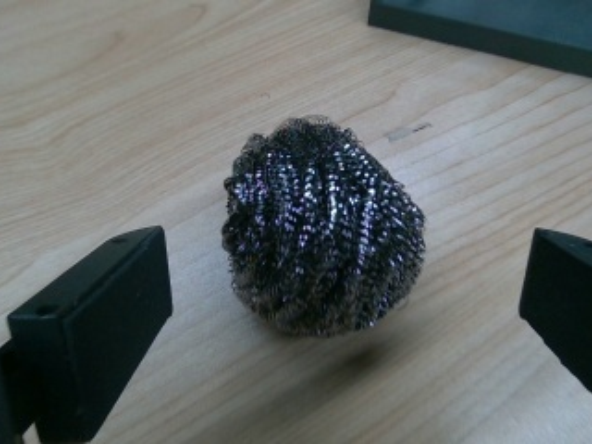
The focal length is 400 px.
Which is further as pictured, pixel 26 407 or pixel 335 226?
pixel 335 226

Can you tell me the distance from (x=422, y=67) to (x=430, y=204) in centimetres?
7.1

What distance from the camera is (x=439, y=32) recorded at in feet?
0.607

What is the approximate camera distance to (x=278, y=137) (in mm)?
108

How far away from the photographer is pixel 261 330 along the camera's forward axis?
133mm

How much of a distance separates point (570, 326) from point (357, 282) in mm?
45

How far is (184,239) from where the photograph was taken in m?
0.147

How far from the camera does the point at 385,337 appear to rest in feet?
0.433

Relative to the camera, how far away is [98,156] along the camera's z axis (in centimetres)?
16.2

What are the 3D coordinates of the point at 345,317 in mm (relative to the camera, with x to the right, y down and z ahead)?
(13, 25, 105)

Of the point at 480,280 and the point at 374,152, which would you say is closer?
the point at 480,280

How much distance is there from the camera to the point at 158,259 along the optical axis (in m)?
0.089

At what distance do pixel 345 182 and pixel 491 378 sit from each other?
0.083m

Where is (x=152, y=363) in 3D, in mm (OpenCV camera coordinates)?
(-46, 45, 129)

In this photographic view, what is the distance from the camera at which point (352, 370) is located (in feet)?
0.419

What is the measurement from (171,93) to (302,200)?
109mm

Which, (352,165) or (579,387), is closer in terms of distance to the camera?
(352,165)

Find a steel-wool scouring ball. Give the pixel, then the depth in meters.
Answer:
[322, 241], 0.097 meters
